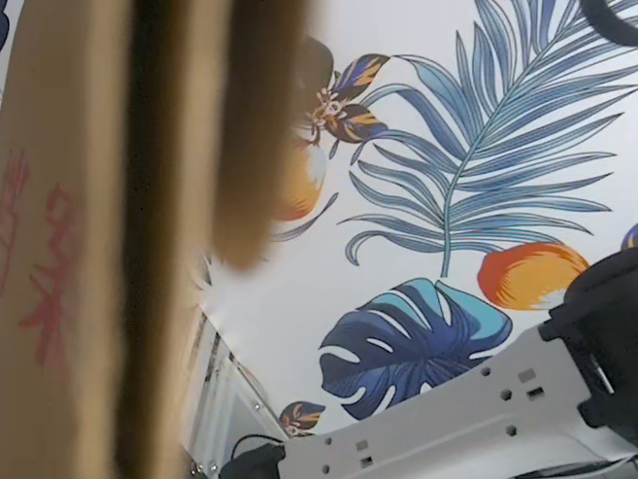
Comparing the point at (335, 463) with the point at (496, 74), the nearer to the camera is the point at (335, 463).
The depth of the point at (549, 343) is 45.6 centimetres.
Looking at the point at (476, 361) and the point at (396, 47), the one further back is the point at (476, 361).
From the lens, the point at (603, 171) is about 72.2 centimetres away.
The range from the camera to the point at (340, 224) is 75.6 centimetres.
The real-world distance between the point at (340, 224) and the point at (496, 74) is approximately 19.3 centimetres.
